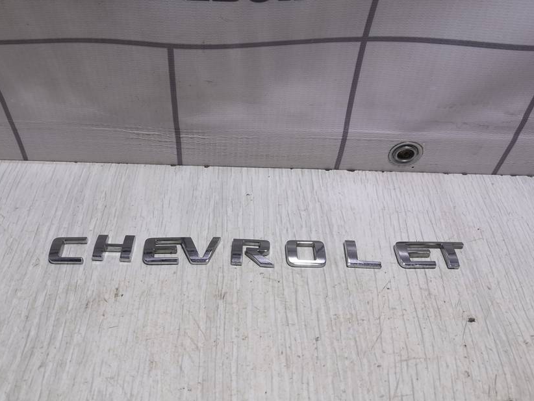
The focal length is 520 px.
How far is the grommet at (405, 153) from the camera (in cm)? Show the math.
Edge pixels: (388, 153), (422, 153)
Actual size ≈ 2.4 cm
Apparent size = 422 − 388 = 34 px
Depth = focal length × actual size ÷ apparent size = 520 × 2.4 ÷ 34 = 36.7 cm
